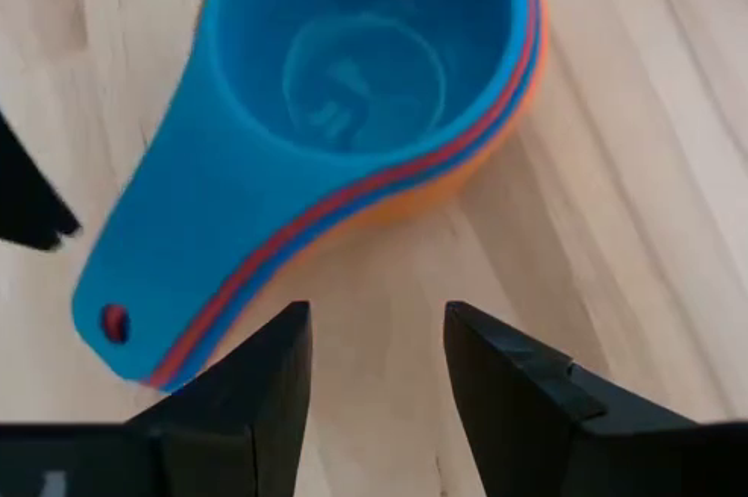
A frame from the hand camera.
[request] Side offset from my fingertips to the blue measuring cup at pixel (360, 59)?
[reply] Left by 0.3 centimetres.
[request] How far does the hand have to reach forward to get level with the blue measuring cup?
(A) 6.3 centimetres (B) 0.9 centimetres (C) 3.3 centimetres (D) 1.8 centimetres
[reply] A
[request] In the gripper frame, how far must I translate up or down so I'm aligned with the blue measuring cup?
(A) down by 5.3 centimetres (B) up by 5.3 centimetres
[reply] B
